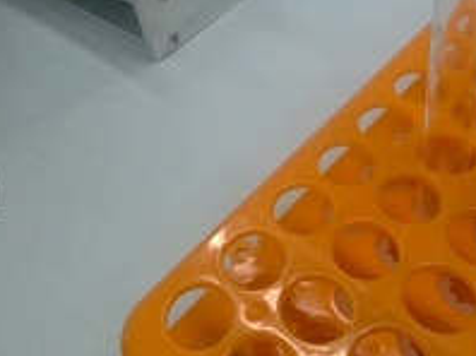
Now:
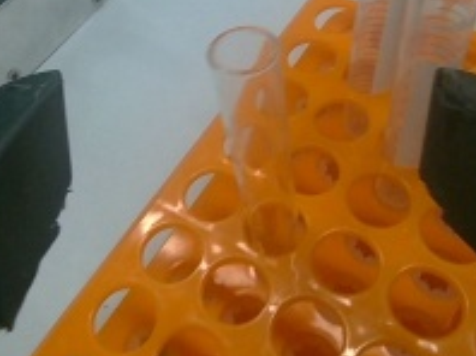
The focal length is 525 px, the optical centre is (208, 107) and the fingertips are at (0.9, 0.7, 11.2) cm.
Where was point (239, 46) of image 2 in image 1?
out of view
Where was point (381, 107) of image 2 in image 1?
out of view
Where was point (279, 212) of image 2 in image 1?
[451, 147]
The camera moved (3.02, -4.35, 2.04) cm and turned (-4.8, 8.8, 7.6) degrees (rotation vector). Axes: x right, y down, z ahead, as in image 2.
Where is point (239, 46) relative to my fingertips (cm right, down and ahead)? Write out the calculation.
In image 1: out of view, so can't triangulate
Estimated depth ≈ 11.2 cm
Right of the camera = (x − centre x) × depth ÷ focal length = (239 − 208) × 11.2 ÷ 525 = 0.7 cm
Down from the camera = (y − centre y) × depth ÷ focal length = (46 − 107) × 11.2 ÷ 525 = -1.3 cm
Offset = (right, down, depth) − fingertips = (0.7, -1.3, 11.2) − (0.9, 0.7, 11.2) = (-0.2, -2.0, 0.0) cm
If I closed now, would that point be between the fingertips? no
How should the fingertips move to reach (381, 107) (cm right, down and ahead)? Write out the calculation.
In image 1: out of view, so can't triangulate
Estimated depth ≈ 17.5 cm
Right of the camera = (x − centre x) × depth ÷ focal length = (381 − 208) × 17.5 ÷ 525 = 5.8 cm
Down from the camera = (y − centre y) × depth ÷ focal length = (107 − 107) × 17.5 ÷ 525 = 0.0 cm
Offset = (right, down, depth) − fingertips = (5.8, 0.0, 17.5) − (0.9, 0.7, 11.2) = (4.9, -0.7, 6.3) cm
If I closed now, would that point be between the fingertips? no
